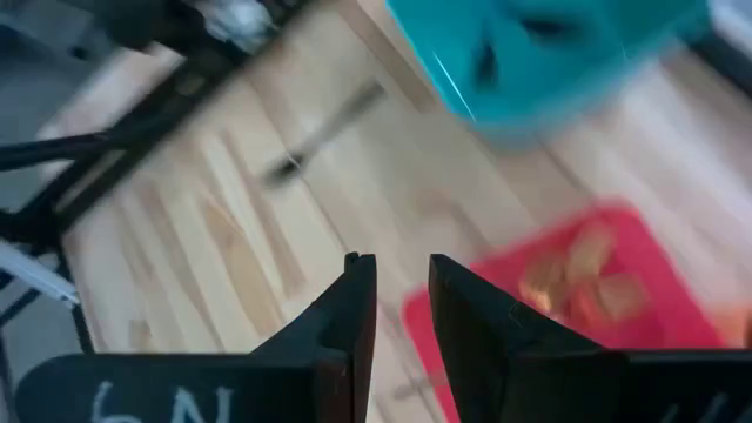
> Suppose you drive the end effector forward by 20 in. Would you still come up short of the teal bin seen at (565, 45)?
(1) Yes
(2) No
2
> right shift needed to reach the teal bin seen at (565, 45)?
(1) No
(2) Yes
2
